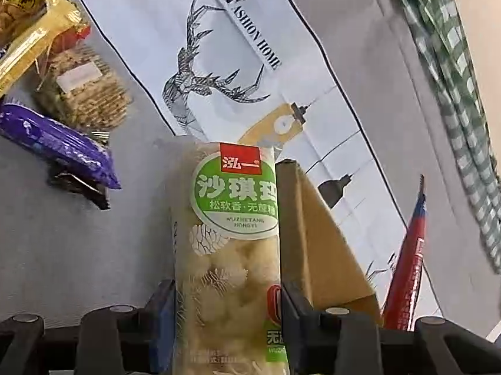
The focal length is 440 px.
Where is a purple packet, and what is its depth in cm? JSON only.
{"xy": [15, 120], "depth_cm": 26.9}
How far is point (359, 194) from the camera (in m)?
0.800
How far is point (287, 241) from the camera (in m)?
0.367
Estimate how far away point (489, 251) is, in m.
1.037
